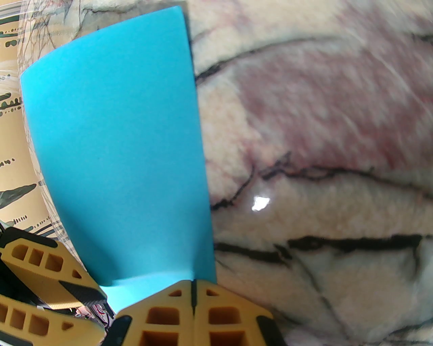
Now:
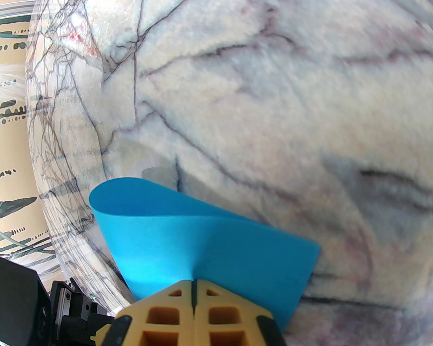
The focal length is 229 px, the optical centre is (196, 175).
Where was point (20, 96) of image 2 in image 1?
[15, 89]
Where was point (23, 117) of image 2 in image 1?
[19, 107]
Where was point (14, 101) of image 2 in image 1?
[9, 94]
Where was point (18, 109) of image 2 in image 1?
[13, 101]
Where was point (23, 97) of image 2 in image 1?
[17, 89]
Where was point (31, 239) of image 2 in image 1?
[33, 227]
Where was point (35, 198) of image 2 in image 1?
[34, 185]
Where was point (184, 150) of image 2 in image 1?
[101, 19]
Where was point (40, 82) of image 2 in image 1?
[28, 60]
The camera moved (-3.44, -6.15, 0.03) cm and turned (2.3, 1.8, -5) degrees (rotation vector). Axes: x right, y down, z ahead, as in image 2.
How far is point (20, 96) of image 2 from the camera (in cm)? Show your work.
Same point in image 1: (15, 89)
Lens distortion: too large to triangulate
Estimated depth ≈ 44.5 cm
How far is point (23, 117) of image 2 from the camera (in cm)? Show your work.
Same point in image 1: (19, 107)
Lens distortion: too large to triangulate
Estimated depth ≈ 47.3 cm
